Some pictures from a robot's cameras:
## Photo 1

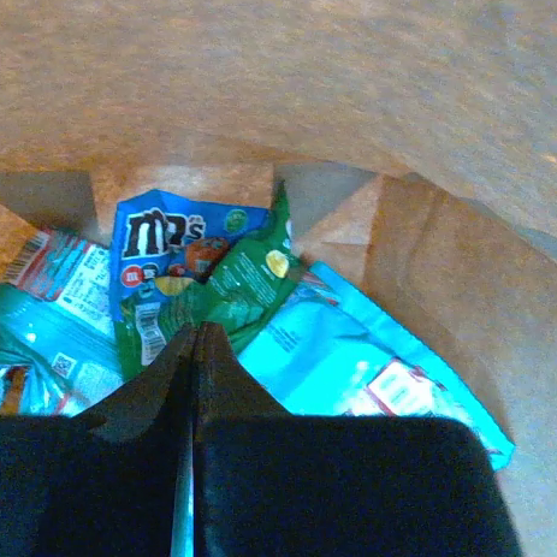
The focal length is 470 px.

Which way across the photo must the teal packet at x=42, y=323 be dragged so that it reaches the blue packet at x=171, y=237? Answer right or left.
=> right
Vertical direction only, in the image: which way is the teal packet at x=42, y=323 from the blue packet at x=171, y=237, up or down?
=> down
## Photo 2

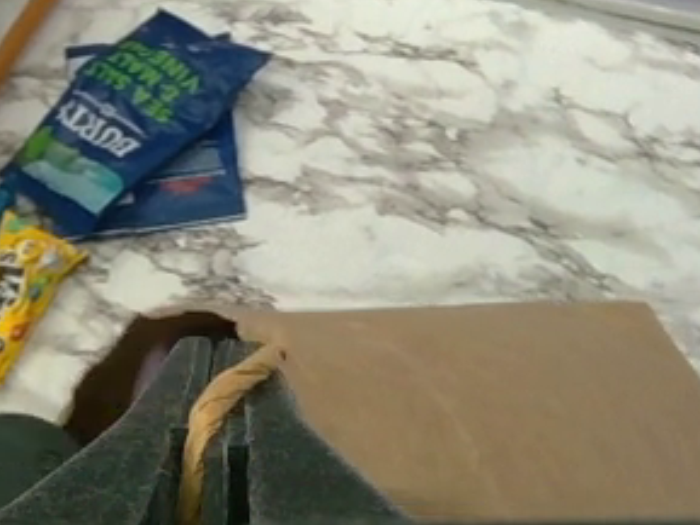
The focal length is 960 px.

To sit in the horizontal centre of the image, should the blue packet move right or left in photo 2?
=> right
